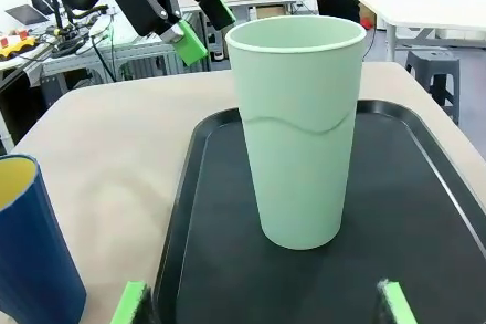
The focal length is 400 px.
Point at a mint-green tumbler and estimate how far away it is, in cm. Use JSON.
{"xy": [299, 138], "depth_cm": 24.7}
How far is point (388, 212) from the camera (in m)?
0.329
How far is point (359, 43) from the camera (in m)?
0.224
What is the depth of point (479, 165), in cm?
38.3
